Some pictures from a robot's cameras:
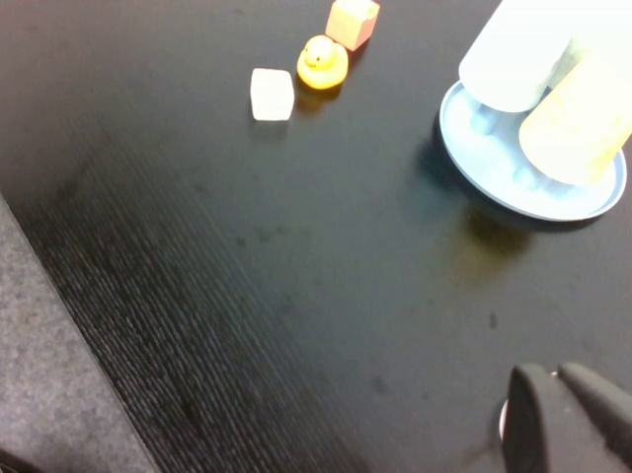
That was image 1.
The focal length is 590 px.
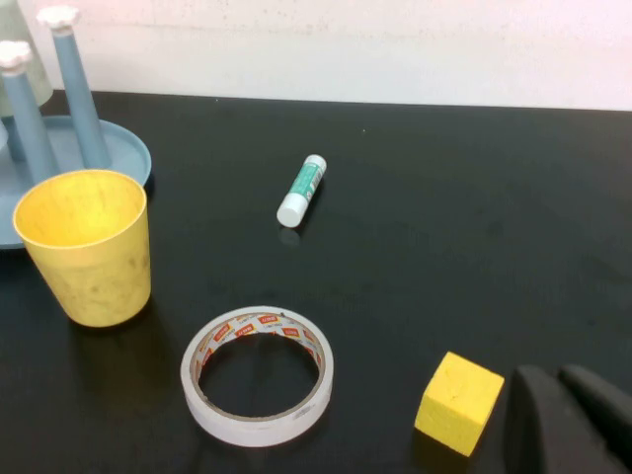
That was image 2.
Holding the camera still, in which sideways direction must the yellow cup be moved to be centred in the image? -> right
